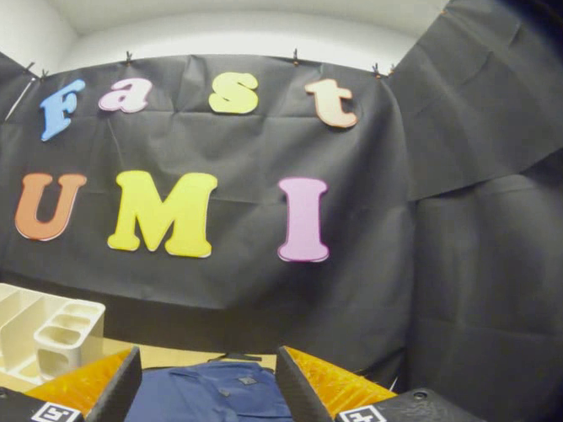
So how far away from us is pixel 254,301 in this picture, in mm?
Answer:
Roughly 798 mm from the viewpoint.
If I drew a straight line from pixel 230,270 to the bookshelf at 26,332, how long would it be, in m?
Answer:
My estimate is 0.609 m.
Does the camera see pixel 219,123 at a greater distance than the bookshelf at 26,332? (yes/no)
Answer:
Yes.
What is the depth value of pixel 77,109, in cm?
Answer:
Looks like 92.7 cm.
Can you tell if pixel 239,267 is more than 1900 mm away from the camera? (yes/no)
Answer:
No.
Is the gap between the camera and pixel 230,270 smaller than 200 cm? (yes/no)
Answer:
Yes.
